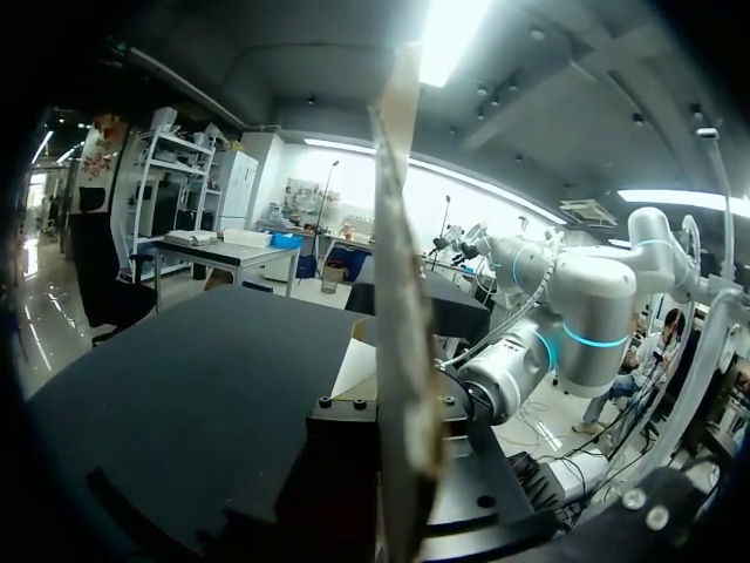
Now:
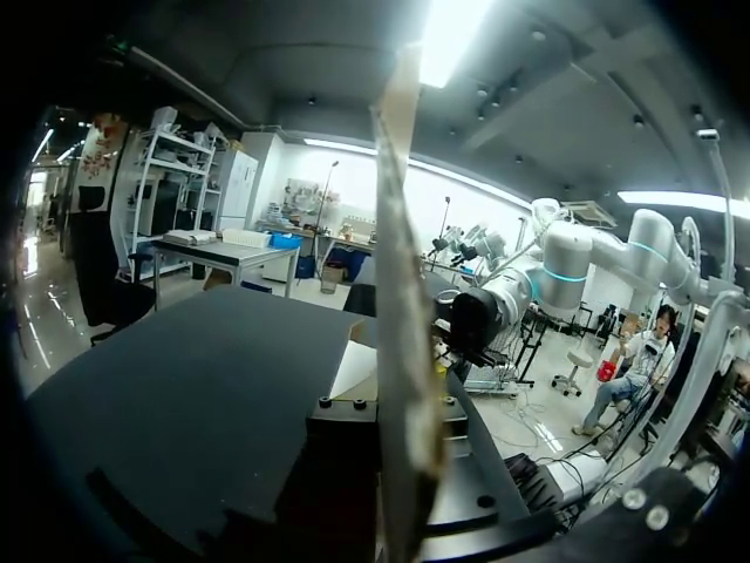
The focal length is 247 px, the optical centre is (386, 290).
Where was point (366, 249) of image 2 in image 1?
[366, 248]
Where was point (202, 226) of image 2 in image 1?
[202, 227]
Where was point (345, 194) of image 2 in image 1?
[345, 193]
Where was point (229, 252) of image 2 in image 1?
[230, 252]
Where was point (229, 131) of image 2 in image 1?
[228, 132]
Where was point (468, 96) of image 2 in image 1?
[467, 96]
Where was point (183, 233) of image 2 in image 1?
[184, 234]
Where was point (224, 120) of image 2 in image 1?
[224, 120]
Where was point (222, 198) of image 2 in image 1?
[222, 199]
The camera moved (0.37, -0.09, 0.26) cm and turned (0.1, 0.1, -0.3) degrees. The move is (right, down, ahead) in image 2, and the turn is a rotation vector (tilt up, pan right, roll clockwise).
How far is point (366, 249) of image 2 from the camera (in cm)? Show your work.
Same point in image 1: (366, 248)
Lens distortion: small
Corrected for the turn = (366, 248) rotated by (-0.1, -0.1, 0.3) degrees = (366, 248)
Disparity in y = 248 - 249 = -1 px, too small to triangulate
Estimated depth ≈ 423.4 cm
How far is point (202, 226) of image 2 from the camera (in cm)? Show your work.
Same point in image 1: (202, 227)
Lens distortion: too large to triangulate
Estimated depth ≈ 268.1 cm
